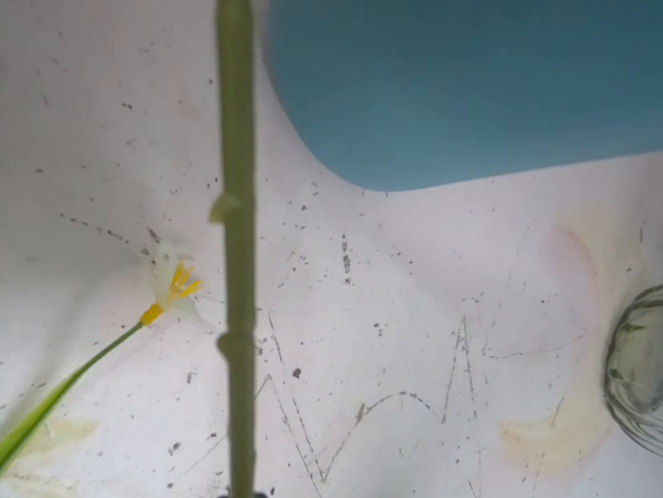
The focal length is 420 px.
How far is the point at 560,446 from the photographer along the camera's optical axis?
0.284m

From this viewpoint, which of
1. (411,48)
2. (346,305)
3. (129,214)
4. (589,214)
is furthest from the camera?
(589,214)

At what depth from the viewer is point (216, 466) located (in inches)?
5.96

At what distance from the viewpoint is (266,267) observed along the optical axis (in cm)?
15.8

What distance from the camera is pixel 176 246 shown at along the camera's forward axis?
0.137 m

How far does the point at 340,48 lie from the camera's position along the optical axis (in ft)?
0.392

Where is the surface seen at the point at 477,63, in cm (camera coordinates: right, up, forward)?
(2.8, 3.5, 9.9)

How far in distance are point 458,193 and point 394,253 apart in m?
0.044

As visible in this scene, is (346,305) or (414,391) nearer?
(346,305)

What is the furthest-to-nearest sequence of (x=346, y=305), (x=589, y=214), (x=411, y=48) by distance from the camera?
(x=589, y=214), (x=346, y=305), (x=411, y=48)

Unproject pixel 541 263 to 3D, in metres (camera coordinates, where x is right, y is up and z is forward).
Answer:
(0.108, -0.009, 0.255)

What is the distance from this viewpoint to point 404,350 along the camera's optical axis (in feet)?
0.667

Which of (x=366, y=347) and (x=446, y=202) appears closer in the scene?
(x=366, y=347)

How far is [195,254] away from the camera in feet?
0.464

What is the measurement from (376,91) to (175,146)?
0.065 meters

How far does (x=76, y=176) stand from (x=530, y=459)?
27.9cm

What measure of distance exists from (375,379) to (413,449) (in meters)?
0.045

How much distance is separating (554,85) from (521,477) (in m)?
0.239

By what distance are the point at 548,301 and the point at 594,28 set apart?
0.666ft

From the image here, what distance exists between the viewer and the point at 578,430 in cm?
29.3

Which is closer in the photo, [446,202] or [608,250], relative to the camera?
[446,202]

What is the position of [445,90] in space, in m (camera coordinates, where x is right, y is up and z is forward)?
(0.024, 0.034, 0.107)

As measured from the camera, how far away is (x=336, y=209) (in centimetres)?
17.5
